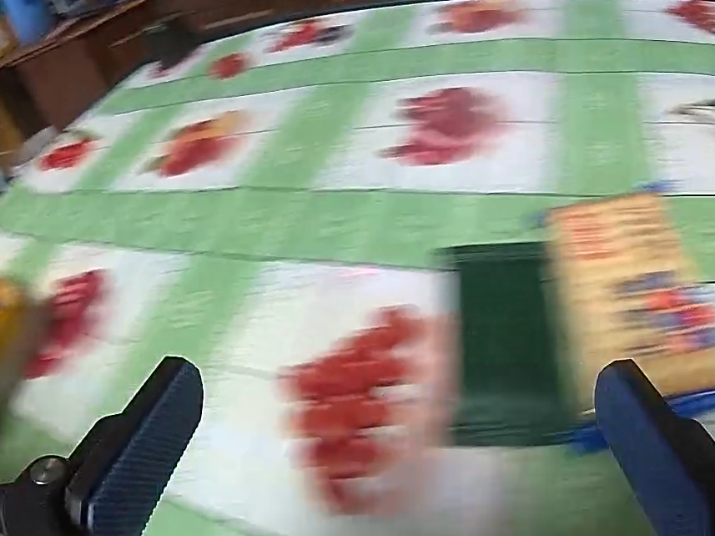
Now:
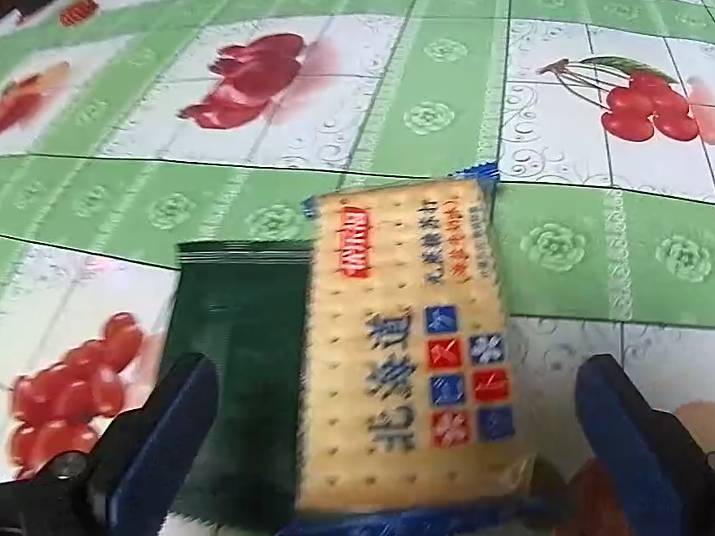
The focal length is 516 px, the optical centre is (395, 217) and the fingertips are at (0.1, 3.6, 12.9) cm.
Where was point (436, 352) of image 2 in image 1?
[665, 299]
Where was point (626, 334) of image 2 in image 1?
out of view
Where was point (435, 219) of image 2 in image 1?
[639, 218]
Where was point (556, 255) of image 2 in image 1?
[711, 243]
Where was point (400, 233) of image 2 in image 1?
[616, 229]
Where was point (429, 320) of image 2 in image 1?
[655, 280]
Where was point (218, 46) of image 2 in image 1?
[396, 98]
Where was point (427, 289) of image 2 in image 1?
[647, 262]
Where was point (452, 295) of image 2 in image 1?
[664, 264]
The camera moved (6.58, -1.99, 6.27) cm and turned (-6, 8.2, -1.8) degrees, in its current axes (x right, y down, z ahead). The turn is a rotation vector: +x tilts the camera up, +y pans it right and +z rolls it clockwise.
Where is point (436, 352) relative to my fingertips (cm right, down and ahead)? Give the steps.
In image 1: (665, 299)
Lens distortion: too large to triangulate
Estimated depth ≈ 13.0 cm
Right of the camera = (x − centre x) × depth / focal length = (436 − 395) × 13.0 / 516 = 1.0 cm
Down from the camera = (y − centre y) × depth / focal length = (352 − 217) × 13.0 / 516 = 3.4 cm
From the fingertips = (right, down, depth) − fingertips = (1.0, 3.4, 13.0) − (0.1, 3.6, 12.9) = (0.9, -0.2, 0.1) cm
If I closed now, would that point be between the fingertips? yes
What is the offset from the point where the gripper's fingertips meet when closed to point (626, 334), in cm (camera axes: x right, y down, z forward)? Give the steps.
In image 1: out of view, so can't triangulate
Estimated depth ≈ 14.6 cm
Right of the camera ≈ 7.2 cm
Down from the camera ≈ 3.6 cm
From the fingertips = (right, down, depth) − fingertips = (7.2, 3.6, 14.6) − (0.1, 3.6, 12.9) = (7.1, 0.0, 1.7) cm
If I closed now, would that point be between the fingertips? no
